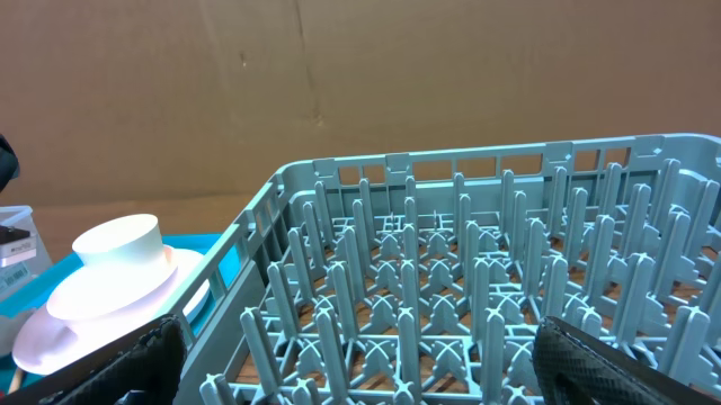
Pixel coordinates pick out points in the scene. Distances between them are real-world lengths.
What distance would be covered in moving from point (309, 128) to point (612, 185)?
416 mm

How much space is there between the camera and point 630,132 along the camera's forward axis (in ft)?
1.711

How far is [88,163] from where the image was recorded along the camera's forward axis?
0.693m

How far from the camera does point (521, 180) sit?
16.72 inches

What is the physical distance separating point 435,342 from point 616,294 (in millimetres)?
177

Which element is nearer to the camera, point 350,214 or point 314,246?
point 314,246

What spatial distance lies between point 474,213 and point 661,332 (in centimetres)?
21.3

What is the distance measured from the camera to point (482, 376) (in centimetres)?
23.2

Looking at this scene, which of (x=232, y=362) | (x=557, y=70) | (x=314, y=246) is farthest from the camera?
(x=557, y=70)

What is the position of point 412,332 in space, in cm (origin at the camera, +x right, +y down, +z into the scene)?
(3.6, 8.4, 23.3)

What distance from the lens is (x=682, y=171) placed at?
1.144 ft

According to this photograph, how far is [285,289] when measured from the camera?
0.986 feet

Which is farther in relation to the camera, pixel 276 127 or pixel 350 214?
pixel 276 127

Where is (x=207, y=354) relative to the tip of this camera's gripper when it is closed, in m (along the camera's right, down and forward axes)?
(-0.112, 0.081, 0.177)

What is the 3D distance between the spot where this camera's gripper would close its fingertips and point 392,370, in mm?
199

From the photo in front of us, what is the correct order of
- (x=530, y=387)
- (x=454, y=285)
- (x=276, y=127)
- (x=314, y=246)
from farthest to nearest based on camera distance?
(x=276, y=127)
(x=314, y=246)
(x=454, y=285)
(x=530, y=387)

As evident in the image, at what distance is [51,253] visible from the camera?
563mm

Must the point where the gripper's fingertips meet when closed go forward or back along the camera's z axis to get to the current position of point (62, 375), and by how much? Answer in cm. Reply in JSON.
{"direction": "back", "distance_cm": 3.2}

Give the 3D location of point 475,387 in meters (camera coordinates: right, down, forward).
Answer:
(0.082, 0.130, 0.252)

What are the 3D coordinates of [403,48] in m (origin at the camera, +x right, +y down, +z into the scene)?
(0.066, -0.216, 0.517)

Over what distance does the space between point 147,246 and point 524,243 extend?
38.0 centimetres

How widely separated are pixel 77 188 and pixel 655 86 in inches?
39.45

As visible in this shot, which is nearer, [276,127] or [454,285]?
[454,285]

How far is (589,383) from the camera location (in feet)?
0.239

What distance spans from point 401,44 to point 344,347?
408 millimetres

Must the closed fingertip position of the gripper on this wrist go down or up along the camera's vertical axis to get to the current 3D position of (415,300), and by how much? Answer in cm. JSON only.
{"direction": "down", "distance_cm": 4.9}

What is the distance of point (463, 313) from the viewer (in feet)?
1.071
